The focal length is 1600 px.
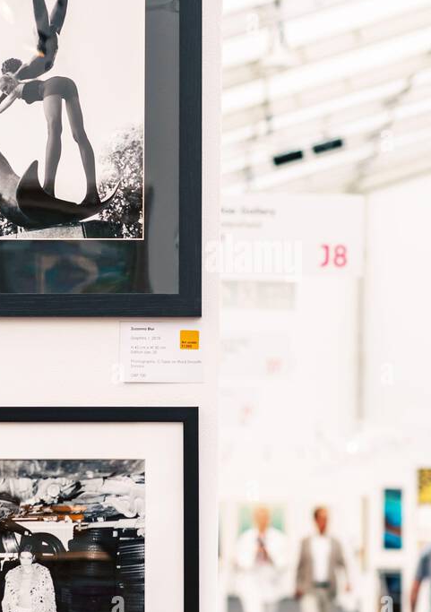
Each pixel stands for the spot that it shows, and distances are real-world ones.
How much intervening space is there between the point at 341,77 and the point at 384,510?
6.77 m

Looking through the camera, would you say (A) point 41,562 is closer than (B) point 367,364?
Yes

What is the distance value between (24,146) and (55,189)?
85 millimetres

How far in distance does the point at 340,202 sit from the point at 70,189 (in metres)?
7.84

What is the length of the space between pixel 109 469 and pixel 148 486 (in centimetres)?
7

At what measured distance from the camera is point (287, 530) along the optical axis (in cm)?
3180

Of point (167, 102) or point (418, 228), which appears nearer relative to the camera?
point (167, 102)

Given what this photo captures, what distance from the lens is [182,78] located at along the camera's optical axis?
250 centimetres

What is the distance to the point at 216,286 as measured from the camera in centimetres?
250

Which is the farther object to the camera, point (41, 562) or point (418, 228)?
point (418, 228)

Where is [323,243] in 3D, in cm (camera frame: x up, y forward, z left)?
(40, 1009, -68)

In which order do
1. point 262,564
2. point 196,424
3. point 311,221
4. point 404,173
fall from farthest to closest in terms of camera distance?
1. point 404,173
2. point 262,564
3. point 311,221
4. point 196,424

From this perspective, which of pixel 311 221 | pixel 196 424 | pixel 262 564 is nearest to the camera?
pixel 196 424

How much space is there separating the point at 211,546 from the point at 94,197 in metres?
0.57

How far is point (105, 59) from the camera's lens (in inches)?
99.5

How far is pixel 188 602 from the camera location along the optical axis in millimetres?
2447

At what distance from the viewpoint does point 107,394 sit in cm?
248

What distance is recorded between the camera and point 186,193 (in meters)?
2.48

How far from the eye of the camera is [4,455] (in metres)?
2.50

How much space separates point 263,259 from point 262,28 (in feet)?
11.1

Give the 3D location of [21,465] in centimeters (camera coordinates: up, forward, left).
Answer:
(-25, 250, 30)

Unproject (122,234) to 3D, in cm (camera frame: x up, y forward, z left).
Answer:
(11, 249, 14)

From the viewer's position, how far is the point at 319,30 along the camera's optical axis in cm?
1454
